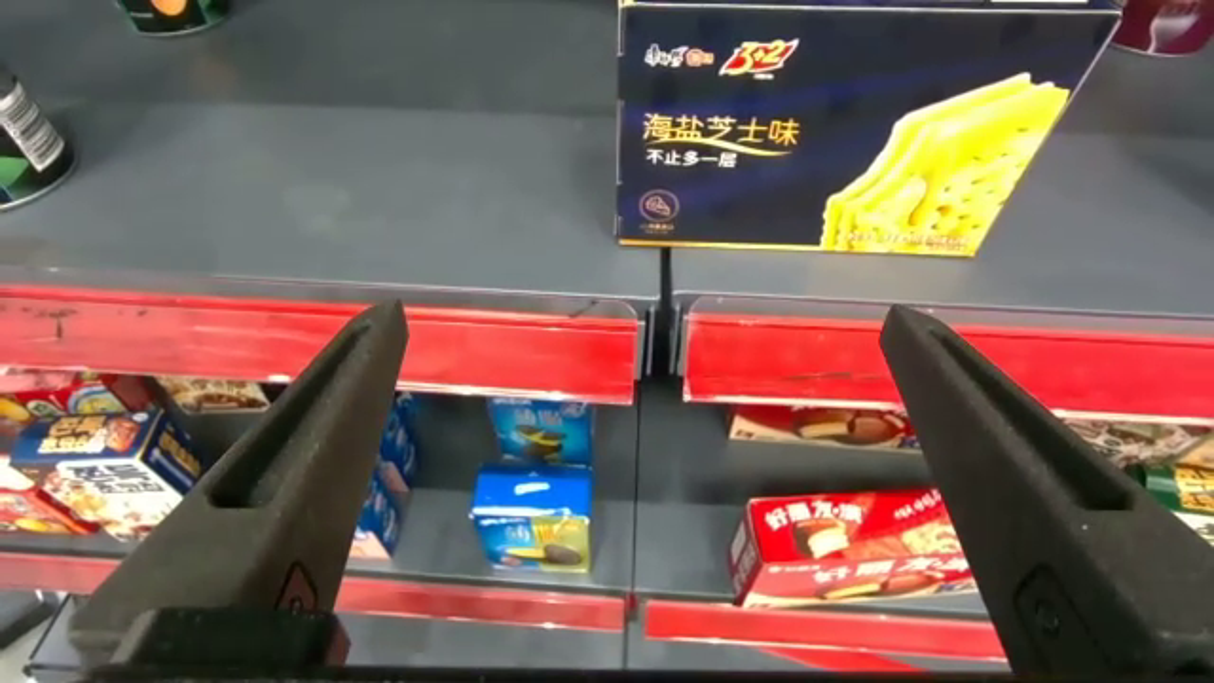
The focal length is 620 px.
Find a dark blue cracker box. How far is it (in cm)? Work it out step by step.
Pixel: (837, 122)
Opposite edges: (619, 128), (1049, 128)
Apparent span = 1049 - 619 = 430 px
Actual span ≈ 14.9 cm
Depth = focal length × actual span / apparent span = 620 × 14.9 / 430 = 21.5 cm
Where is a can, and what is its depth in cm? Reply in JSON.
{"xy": [35, 150], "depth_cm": 28.3}
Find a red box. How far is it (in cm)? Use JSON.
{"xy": [831, 547], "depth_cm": 47.5}
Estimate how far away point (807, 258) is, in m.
0.258
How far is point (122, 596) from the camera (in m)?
0.064
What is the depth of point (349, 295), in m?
0.255
